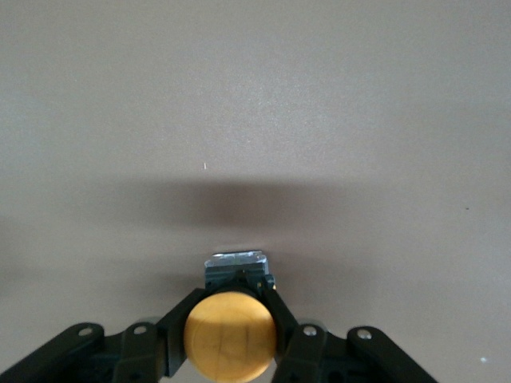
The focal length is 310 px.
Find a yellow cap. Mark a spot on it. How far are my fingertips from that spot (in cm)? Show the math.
Where the fingertips would meet: at (237, 305), depth ≈ 16.4 cm
Yellow cap: at (229, 329), depth ≈ 12.0 cm
Forward = object depth - fingertip depth = 12.0 - 16.4 = -4.4 cm
Right of the fingertips ≈ 0.0 cm
Down from the fingertips ≈ -0.6 cm
Distance = sqrt(forward^2 + right^2 + down^2) = sqrt((-4.4)^2 + 0.0^2 + (-0.6)^2) = 4.4 cm
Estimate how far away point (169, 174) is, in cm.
19.7
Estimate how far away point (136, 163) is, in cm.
19.7
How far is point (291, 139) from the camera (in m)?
0.20
